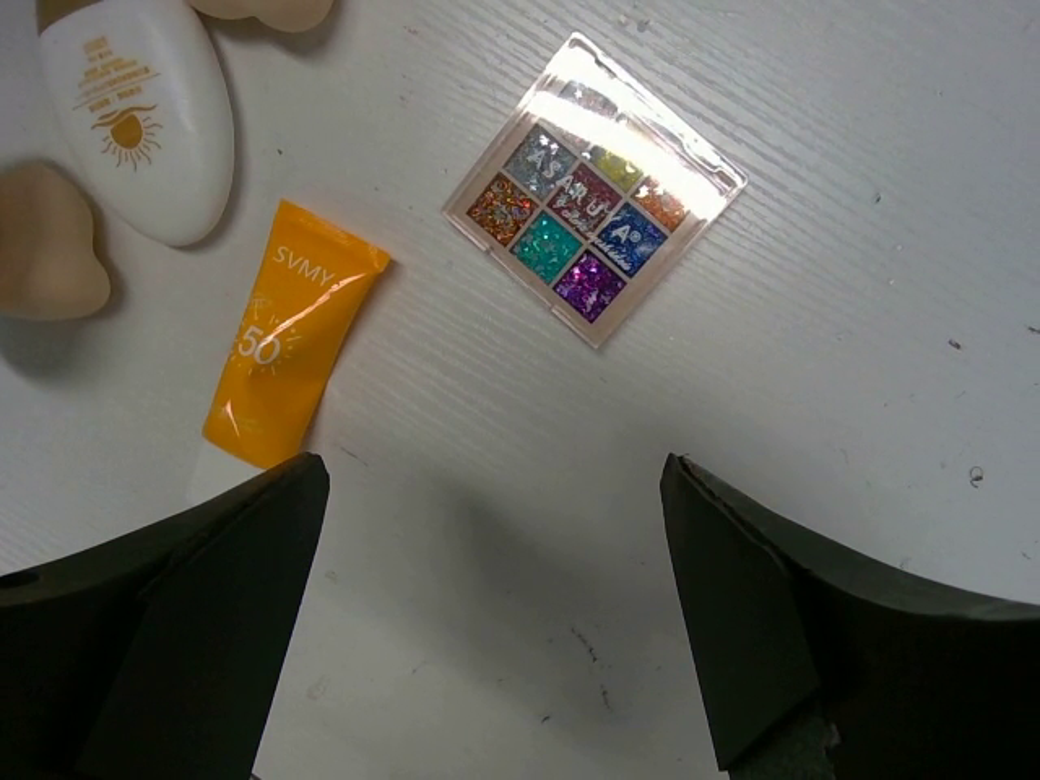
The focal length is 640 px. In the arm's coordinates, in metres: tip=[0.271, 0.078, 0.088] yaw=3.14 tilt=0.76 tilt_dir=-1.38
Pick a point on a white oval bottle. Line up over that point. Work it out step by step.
White oval bottle: at (135, 80)
Going straight down, the gripper lands at: (542, 415)
Error right in the picture ~ -0.132 m
Error up in the picture ~ 0.111 m
Picture right, in the arm's axes = (cos(yaw), sin(yaw)) = (cos(3.14), sin(3.14)) = (-1.000, 0.002)
Picture up, in the arm's axes = (-sin(yaw), cos(yaw)) = (-0.002, -1.000)
Move = error right * picture right + error up * picture up = -0.132 * (-1.000, 0.002) + 0.111 * (-0.002, -1.000) = (0.132, -0.111) m
Goal = tip + move = (0.271, 0.078) + (0.132, -0.111) = (0.403, -0.033) m
Distance to move = sqrt(0.132**2 + (-0.111)**2) = 0.172 m
Lined up before moving (within 0.02 m)? 0.172 >= 0.02, so no
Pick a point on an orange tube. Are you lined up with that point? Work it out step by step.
Orange tube: at (316, 277)
Going straight down, the gripper lands at: (542, 415)
Error right in the picture ~ -0.075 m
Error up in the picture ~ 0.048 m
Picture right, in the arm's axes = (cos(yaw), sin(yaw)) = (cos(3.14), sin(3.14)) = (-1.000, 0.002)
Picture up, in the arm's axes = (-sin(yaw), cos(yaw)) = (-0.002, -1.000)
Move = error right * picture right + error up * picture up = -0.075 * (-1.000, 0.002) + 0.048 * (-0.002, -1.000) = (0.075, -0.048) m
Goal = tip + move = (0.271, 0.078) + (0.075, -0.048) = (0.346, 0.030) m
Distance to move = sqrt(0.075**2 + (-0.048)**2) = 0.089 m
Lined up (within 0.02 m)? 0.089 >= 0.02, so no
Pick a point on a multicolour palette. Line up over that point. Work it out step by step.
Multicolour palette: at (593, 190)
Going straight down, the gripper lands at: (542, 415)
Error right in the picture ~ 0.017 m
Error up in the picture ~ 0.075 m
Picture right, in the arm's axes = (cos(yaw), sin(yaw)) = (cos(3.14), sin(3.14)) = (-1.000, 0.002)
Picture up, in the arm's axes = (-sin(yaw), cos(yaw)) = (-0.002, -1.000)
Move = error right * picture right + error up * picture up = 0.017 * (-1.000, 0.002) + 0.075 * (-0.002, -1.000) = (-0.017, -0.075) m
Goal = tip + move = (0.271, 0.078) + (-0.017, -0.075) = (0.254, 0.003) m
Distance to move = sqrt((-0.017)**2 + (-0.075)**2) = 0.077 m
Lined up before moving (within 0.02 m)? 0.077 >= 0.02, so no
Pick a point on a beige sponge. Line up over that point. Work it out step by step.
Beige sponge: at (52, 275)
Going straight down, the gripper lands at: (542, 415)
Error right in the picture ~ -0.171 m
Error up in the picture ~ 0.049 m
Picture right, in the arm's axes = (cos(yaw), sin(yaw)) = (cos(3.14), sin(3.14)) = (-1.000, 0.002)
Picture up, in the arm's axes = (-sin(yaw), cos(yaw)) = (-0.002, -1.000)
Move = error right * picture right + error up * picture up = -0.171 * (-1.000, 0.002) + 0.049 * (-0.002, -1.000) = (0.171, -0.049) m
Goal = tip + move = (0.271, 0.078) + (0.171, -0.049) = (0.442, 0.029) m
Distance to move = sqrt(0.171**2 + (-0.049)**2) = 0.178 m
Lined up before moving (within 0.02 m)? 0.178 >= 0.02, so no
